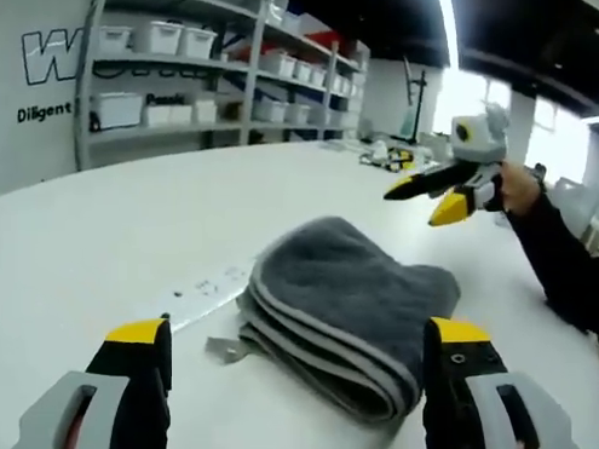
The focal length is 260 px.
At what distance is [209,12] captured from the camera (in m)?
1.613

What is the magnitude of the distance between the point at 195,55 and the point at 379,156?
160.4 centimetres

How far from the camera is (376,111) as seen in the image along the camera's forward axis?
5026 mm

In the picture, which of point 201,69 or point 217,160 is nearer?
point 217,160

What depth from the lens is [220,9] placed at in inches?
60.29

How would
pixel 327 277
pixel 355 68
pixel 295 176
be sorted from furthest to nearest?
pixel 355 68
pixel 295 176
pixel 327 277

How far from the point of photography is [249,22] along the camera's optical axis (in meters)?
1.893

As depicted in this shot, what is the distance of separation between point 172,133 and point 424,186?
8.307ft

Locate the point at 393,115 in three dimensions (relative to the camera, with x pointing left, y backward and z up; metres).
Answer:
(-2.027, -4.870, 2.294)

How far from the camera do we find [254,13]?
1.729 m

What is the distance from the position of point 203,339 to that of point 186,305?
0.153 feet

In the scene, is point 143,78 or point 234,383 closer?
point 234,383

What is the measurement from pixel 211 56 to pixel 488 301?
2.952m

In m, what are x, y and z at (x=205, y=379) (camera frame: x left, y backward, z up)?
(0.073, -0.165, -0.122)

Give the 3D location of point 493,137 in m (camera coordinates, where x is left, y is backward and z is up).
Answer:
(-0.249, -0.246, 0.107)

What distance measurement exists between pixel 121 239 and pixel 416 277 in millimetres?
373

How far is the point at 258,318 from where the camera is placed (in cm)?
19.3

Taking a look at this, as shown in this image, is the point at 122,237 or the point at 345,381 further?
the point at 122,237

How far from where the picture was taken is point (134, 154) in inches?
77.27

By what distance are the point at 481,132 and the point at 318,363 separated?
31.7cm

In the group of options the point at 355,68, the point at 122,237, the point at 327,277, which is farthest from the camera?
the point at 355,68

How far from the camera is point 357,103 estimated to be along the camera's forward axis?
14.970 ft

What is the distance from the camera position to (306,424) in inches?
5.71
